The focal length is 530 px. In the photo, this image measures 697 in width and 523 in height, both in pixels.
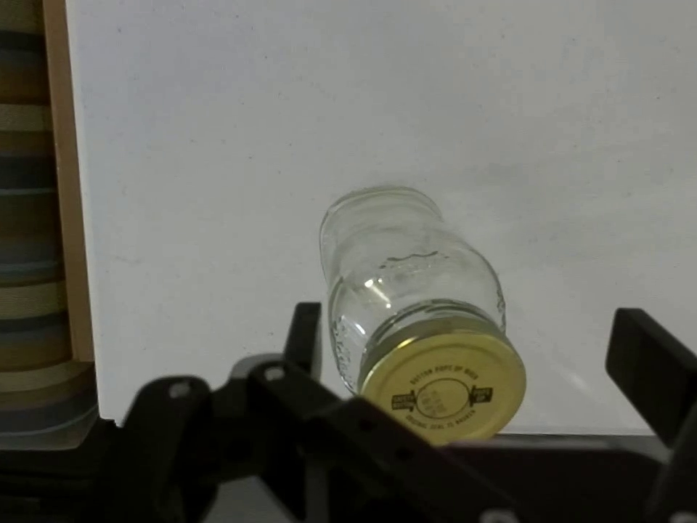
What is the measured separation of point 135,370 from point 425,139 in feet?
0.848

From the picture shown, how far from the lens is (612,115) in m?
0.345

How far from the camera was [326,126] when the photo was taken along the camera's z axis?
0.335 meters

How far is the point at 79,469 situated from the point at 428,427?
595 mm

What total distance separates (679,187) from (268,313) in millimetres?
304

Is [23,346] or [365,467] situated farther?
[23,346]

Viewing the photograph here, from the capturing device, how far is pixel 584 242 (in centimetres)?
37.8

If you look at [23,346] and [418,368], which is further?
[23,346]

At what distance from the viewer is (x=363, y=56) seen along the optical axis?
1.053ft

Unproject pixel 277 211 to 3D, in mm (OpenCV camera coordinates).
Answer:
(-46, -33, 352)

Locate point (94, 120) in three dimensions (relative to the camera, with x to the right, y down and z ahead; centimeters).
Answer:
(-15.0, -8.4, 32.3)

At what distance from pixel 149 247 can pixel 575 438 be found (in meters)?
0.371

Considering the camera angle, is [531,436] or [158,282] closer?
[158,282]

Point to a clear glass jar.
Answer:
(407, 265)

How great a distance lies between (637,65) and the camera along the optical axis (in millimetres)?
335

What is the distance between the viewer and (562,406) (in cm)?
43.0

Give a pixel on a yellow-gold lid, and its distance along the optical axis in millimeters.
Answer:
(445, 381), 200 millimeters

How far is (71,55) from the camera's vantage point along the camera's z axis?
1.018 ft

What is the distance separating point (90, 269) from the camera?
1.174ft
